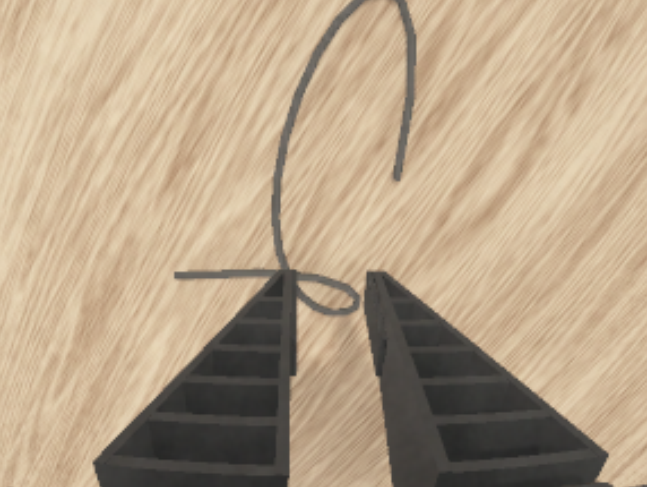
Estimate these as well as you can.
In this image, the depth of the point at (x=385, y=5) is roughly 18.7 cm.
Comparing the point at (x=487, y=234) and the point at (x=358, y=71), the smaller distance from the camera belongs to the point at (x=358, y=71).
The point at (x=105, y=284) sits 23.2 cm from the camera.
